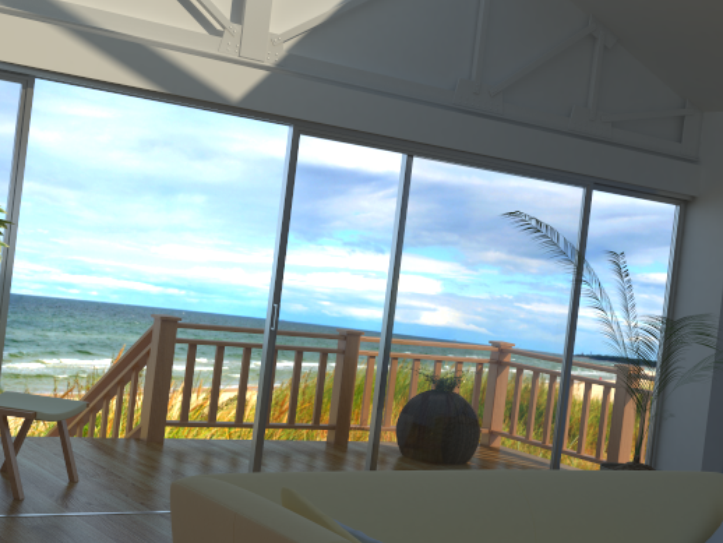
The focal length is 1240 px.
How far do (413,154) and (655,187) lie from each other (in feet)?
5.86

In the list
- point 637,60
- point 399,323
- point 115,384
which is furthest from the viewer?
point 115,384

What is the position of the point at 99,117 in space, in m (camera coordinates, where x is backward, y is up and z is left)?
(-12.54, 1.51, 2.55)

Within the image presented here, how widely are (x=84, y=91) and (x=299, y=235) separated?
6680mm

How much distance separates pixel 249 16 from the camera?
6.16 meters

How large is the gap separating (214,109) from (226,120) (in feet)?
22.5

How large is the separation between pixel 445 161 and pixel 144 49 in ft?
5.94

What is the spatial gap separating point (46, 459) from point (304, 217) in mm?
2154

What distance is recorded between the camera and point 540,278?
7.28 metres

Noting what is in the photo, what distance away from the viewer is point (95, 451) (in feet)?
25.1

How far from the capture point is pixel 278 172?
1301cm

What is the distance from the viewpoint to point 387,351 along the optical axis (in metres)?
6.75

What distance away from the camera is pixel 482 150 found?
6899 mm

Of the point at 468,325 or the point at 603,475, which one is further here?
the point at 468,325

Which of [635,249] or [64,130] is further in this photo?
[64,130]

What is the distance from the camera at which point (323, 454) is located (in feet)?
21.6

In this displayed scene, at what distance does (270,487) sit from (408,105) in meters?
3.31

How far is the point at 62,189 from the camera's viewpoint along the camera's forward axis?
1244cm

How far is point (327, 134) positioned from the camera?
644 cm

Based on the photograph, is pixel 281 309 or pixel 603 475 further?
pixel 281 309

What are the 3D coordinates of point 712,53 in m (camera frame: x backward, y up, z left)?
(-7.07, 1.27, -2.05)

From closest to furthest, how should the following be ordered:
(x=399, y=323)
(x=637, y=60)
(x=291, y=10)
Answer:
(x=291, y=10)
(x=399, y=323)
(x=637, y=60)

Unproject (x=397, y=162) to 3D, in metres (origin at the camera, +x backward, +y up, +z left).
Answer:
(-6.70, 0.59, -0.19)
